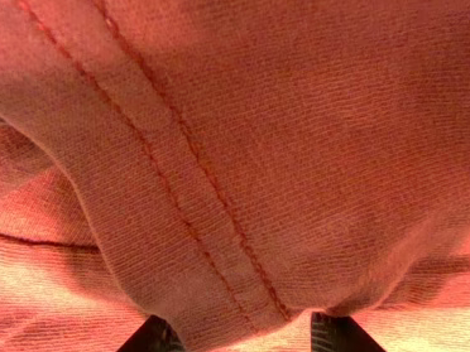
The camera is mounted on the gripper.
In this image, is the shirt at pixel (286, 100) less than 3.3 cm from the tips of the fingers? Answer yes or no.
no
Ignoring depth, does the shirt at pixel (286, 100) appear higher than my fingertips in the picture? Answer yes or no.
yes
